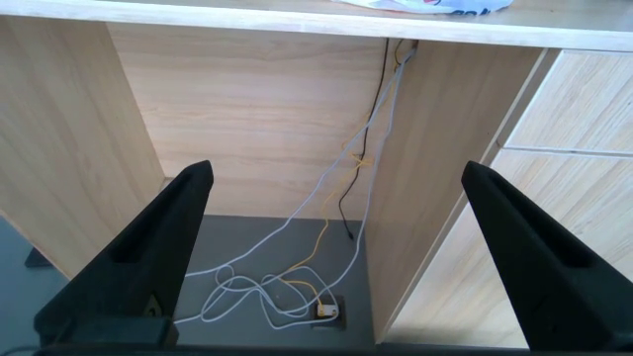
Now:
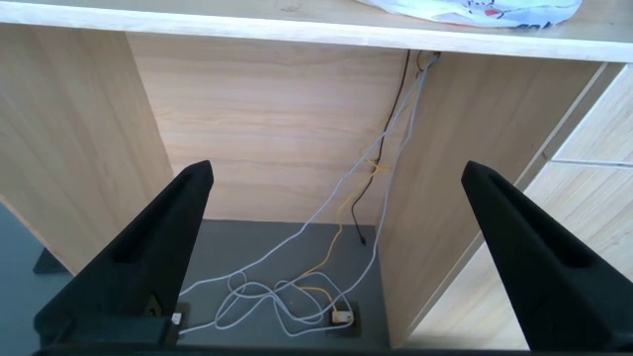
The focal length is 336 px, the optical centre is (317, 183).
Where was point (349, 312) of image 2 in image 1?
[334, 306]
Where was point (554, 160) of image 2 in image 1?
[506, 147]
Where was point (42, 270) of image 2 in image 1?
[31, 264]
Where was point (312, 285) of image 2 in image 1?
[298, 279]
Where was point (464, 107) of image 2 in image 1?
[435, 99]
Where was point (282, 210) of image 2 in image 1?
[270, 205]
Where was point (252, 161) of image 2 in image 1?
[238, 156]
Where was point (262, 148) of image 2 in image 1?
[248, 143]
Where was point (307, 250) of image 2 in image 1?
[294, 245]
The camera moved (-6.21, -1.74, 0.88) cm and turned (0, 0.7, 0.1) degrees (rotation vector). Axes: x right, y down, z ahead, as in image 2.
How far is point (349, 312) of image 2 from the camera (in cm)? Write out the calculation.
Match in image 1: (334, 306)
Lens distortion: small
Corrected for the turn = (334, 306) rotated by (0, -0.7, -0.1) degrees = (330, 306)
Disparity in x = 330 − 349 = -19 px
Pixels from centre = 330 − 317 = 13 px
Depth = (focal length × move right − pixels from centre × move ahead) ÷ disparity = (336 × (-6.21) − 13 × 0.88) ÷ (-19) = (-2086.56 − 11.44) ÷ (-19) = -2098 ÷ (-19) = 110.4 cm
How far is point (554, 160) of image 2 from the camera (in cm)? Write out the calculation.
Match in image 1: (506, 147)
Lens distortion: small
Corrected for the turn = (506, 147) rotated by (0, -0.7, -0.1) degrees = (501, 147)
Disparity in x = 501 − 554 = -53 px
Pixels from centre = 501 − 317 = 184 px
Depth = (focal length × move right − pixels from centre × move ahead) ÷ disparity = (336 × (-6.21) − 184 × 0.88) ÷ (-53) = (-2086.56 − 161.92) ÷ (-53) = -2248.48 ÷ (-53) = 42.4 cm
